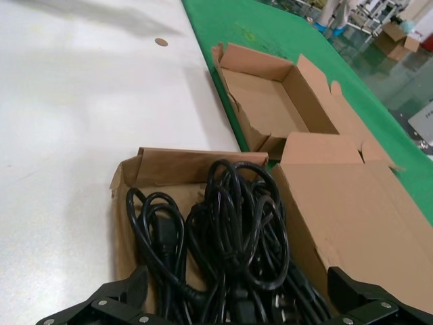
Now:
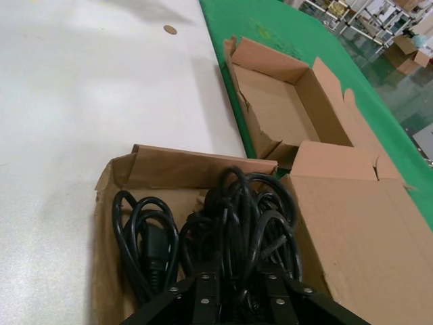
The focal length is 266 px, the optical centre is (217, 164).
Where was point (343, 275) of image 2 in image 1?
[333, 247]
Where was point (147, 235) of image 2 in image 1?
[158, 225]
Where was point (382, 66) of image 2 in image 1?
[373, 54]
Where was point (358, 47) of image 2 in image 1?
[347, 38]
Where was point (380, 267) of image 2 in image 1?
[368, 238]
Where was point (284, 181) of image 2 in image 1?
[275, 170]
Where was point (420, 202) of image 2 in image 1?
[410, 181]
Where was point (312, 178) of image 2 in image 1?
[301, 165]
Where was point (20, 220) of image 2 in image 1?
[48, 220]
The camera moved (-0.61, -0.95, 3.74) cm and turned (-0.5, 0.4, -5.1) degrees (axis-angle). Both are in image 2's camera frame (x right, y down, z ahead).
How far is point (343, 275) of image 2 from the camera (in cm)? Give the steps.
In image 1: (333, 247)
Lens distortion: small
Without the rotation = (333, 247) rotated by (0.5, -0.4, 5.1) degrees = (323, 254)
Shift in y = 254 - 275 = -21 px
Pixels from centre = 254 - 164 = 90 px
Depth = (focal length × move down - pixels from centre × move ahead) / shift = (266 × (-0.95) - 90 × 3.74) / (-21) = (-252.7 - 336.6) / (-21) = -589.3 / (-21) = 28.1 cm
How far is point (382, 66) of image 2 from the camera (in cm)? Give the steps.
In image 1: (373, 54)
Lens distortion: small
Without the rotation = (373, 54) rotated by (0.5, -0.4, 5.1) degrees = (380, 66)
Shift in x = 380 - 382 = -2 px, too small to triangulate
Depth by eye ≈ 430.8 cm
